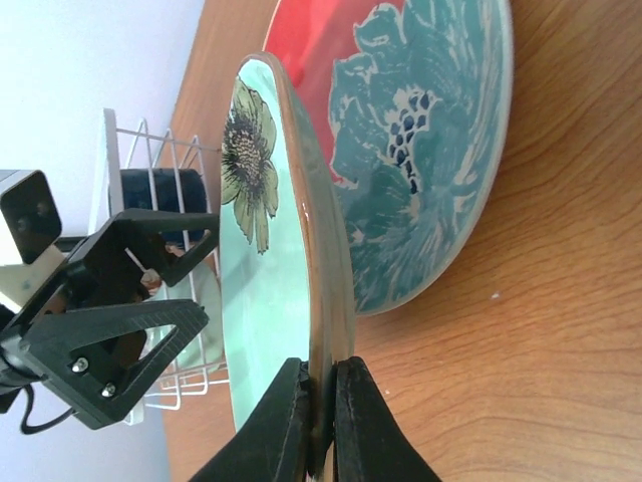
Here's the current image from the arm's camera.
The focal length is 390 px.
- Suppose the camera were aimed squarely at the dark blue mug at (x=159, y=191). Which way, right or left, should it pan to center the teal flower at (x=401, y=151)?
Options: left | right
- right
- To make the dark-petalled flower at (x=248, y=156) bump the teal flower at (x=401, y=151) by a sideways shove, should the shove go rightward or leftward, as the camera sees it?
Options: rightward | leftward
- rightward
